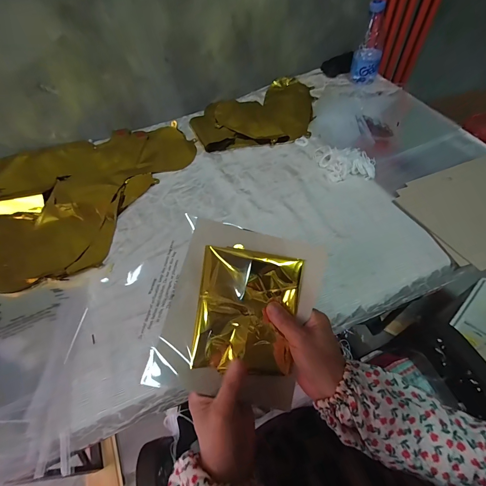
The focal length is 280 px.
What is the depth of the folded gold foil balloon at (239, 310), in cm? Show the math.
Endpoints: (237, 247), (223, 372)
Physical size ≈ 14.6 cm
Size in the image = √((237 − 223)² + (372 − 247)²) = 126 px
Distance = focal length × physical size / size in the image = 280 × 14.6 / 126 = 32.4 cm
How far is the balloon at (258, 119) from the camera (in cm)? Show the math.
Endpoints: (198, 139), (312, 100)
Physical size ≈ 29.5 cm
Size in the image = √((312 − 198)² + (139 − 100)²) = 120 px
Distance = focal length × physical size / size in the image = 280 × 29.5 / 120 = 68.8 cm
